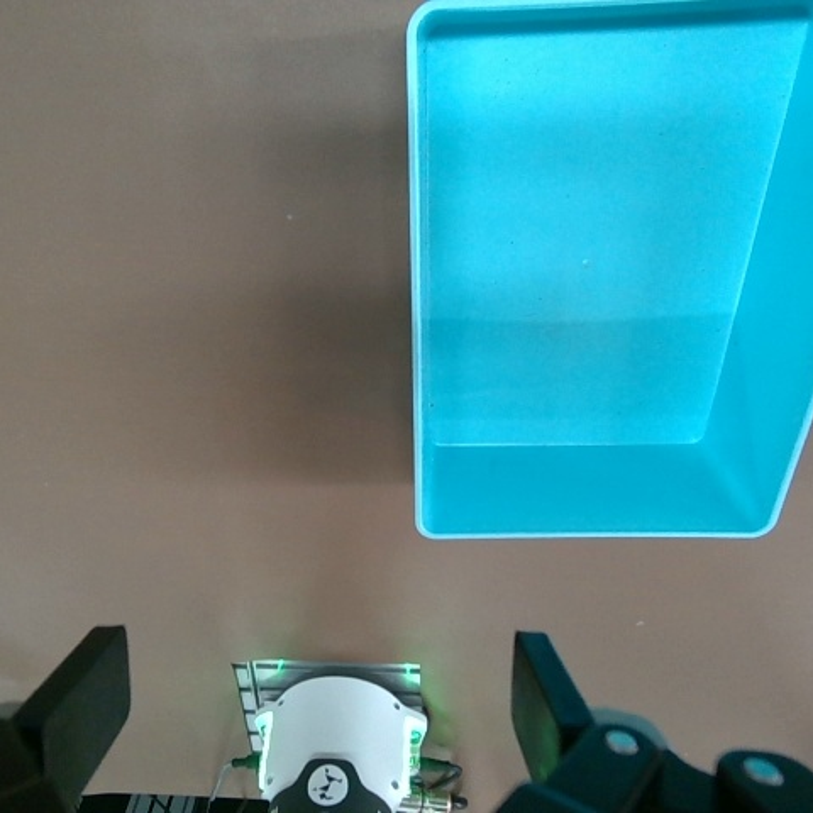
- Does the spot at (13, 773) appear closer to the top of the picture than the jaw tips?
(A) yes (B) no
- B
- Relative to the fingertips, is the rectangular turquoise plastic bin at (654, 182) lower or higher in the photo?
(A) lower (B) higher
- B
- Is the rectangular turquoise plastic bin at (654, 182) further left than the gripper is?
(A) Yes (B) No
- B
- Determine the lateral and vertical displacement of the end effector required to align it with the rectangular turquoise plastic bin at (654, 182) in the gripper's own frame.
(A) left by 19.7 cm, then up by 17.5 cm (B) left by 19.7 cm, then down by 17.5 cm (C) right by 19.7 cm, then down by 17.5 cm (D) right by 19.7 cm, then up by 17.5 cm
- D
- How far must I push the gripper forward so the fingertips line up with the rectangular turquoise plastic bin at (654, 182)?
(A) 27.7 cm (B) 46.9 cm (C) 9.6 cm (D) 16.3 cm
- A
